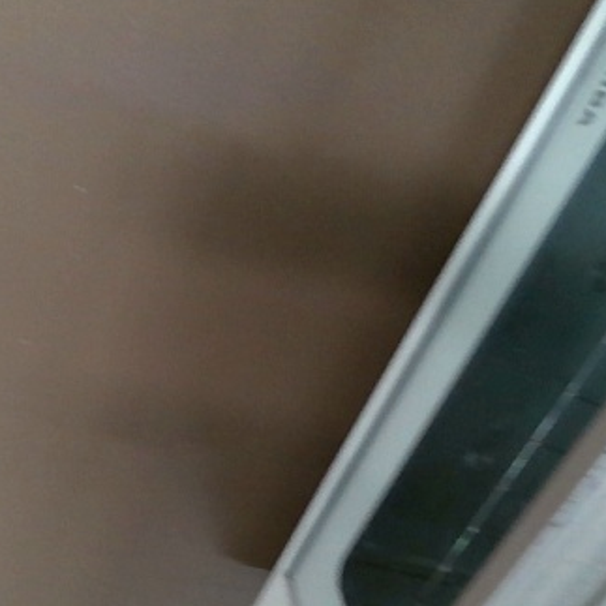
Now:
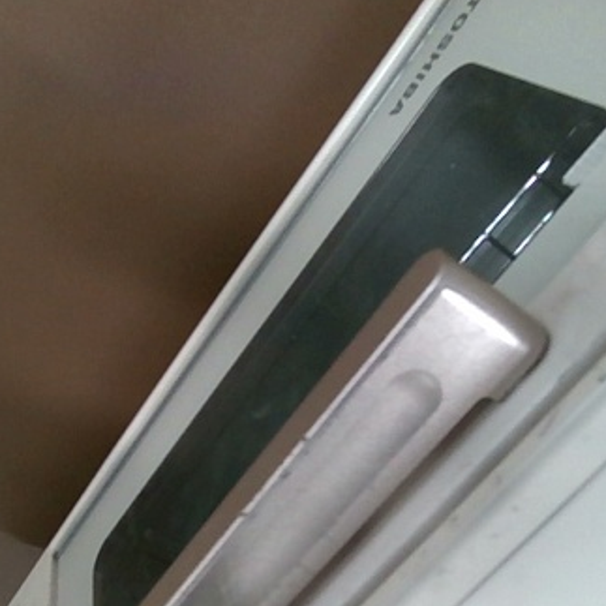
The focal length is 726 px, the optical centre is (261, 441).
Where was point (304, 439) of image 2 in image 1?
out of view
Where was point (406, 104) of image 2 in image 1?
[596, 112]
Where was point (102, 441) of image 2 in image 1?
[313, 464]
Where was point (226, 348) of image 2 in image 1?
[439, 365]
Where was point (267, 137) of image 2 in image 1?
[446, 162]
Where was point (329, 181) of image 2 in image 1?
[521, 195]
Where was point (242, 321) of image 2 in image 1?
[453, 339]
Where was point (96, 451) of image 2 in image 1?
[308, 474]
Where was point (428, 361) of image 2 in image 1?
out of view
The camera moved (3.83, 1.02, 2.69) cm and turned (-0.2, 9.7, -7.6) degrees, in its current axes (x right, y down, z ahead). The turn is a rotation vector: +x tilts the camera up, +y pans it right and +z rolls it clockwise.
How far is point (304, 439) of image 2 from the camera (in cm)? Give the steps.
In image 1: out of view, so can't triangulate
Depth ~ 13.8 cm
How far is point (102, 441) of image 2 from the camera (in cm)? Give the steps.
In image 1: (313, 464)
Lens distortion: small
With the camera's turn undone = (313, 464) rotated by (0.2, -9.7, 7.6) degrees = (187, 460)
Disparity in x = 187 - 102 = 85 px
Pixels from centre = 187 - 261 = -74 px
Depth = (focal length * move right - pixels from centre * move ahead) / disparity = (726 * 3.83 - (-74) * 2.69) / 85 = (2780.58 - (-199.06)) / 85 = 2979.64 / 85 = 35.1 cm
